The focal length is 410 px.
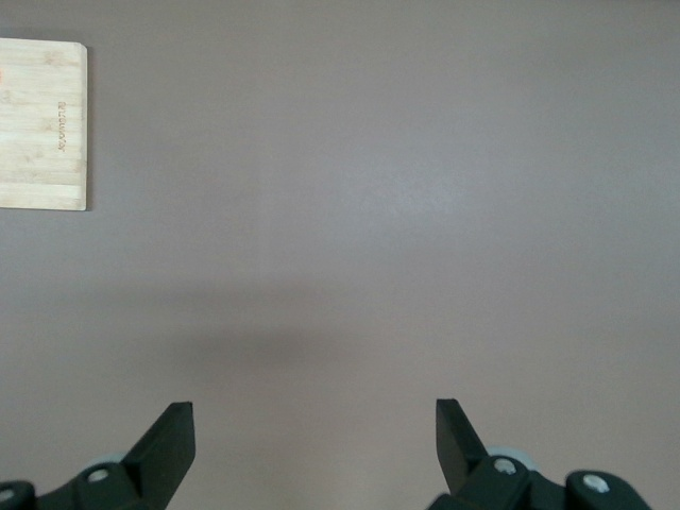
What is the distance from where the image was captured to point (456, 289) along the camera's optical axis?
0.625 metres

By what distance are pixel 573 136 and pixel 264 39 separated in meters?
0.481

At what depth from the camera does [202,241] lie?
0.617 m

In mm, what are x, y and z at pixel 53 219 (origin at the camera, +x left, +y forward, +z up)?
(434, 611, 56)

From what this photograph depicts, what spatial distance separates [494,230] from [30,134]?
0.695m

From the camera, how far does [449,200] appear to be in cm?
61.6

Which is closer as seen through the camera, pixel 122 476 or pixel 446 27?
pixel 122 476

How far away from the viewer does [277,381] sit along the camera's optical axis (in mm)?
632

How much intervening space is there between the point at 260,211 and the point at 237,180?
5.8 cm

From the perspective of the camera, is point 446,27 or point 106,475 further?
point 446,27

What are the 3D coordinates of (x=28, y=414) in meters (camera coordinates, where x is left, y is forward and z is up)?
(0.487, 0.631, -0.245)

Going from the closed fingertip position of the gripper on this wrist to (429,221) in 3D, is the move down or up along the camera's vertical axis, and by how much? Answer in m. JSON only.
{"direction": "up", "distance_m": 0.113}

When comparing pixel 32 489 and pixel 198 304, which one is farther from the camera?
pixel 198 304

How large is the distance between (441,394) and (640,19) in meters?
0.632

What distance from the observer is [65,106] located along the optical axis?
0.588 meters

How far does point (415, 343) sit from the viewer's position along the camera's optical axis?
0.630 m

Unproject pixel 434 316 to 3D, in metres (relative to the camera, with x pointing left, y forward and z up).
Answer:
(-0.139, 0.628, -0.091)

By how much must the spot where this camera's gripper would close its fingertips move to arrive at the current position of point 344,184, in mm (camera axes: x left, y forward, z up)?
(-14, 449, 167)

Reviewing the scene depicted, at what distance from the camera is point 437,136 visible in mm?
610

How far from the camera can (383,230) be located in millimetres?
618

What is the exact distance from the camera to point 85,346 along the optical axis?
0.625 metres

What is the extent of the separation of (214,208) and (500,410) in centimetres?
53.9

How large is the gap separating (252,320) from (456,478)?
0.522 metres

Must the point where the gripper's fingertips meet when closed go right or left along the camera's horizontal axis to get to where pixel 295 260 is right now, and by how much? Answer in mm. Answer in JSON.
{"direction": "left", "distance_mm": 60}

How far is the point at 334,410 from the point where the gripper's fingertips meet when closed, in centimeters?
50.5
